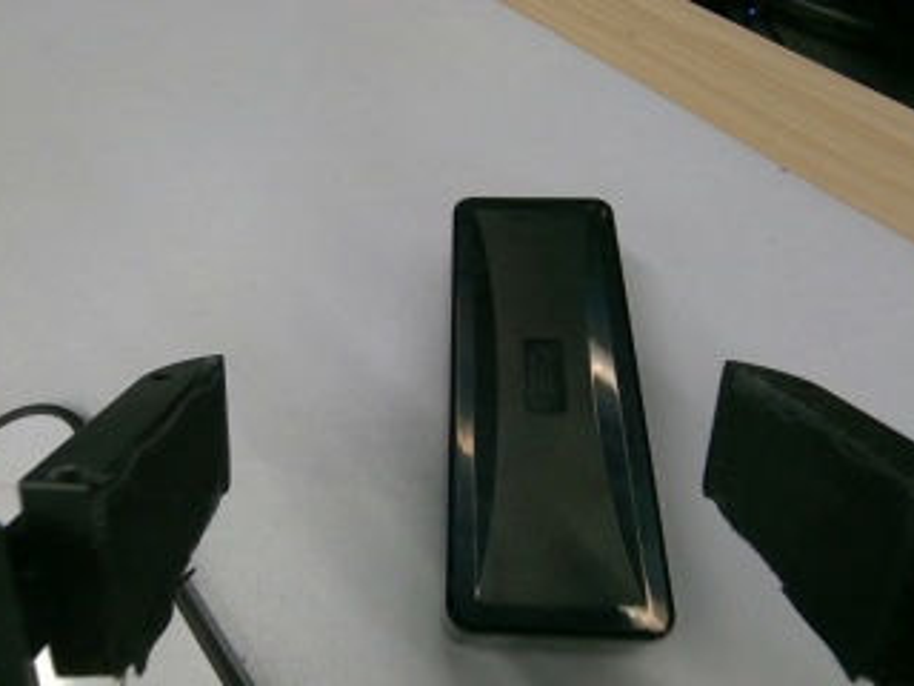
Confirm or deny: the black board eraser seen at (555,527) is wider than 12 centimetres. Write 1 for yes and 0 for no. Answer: 0
